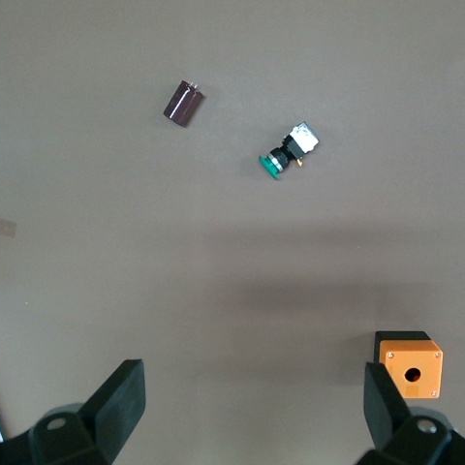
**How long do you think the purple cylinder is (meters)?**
0.05

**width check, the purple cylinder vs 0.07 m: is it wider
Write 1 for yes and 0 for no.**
0

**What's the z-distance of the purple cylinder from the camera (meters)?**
0.48

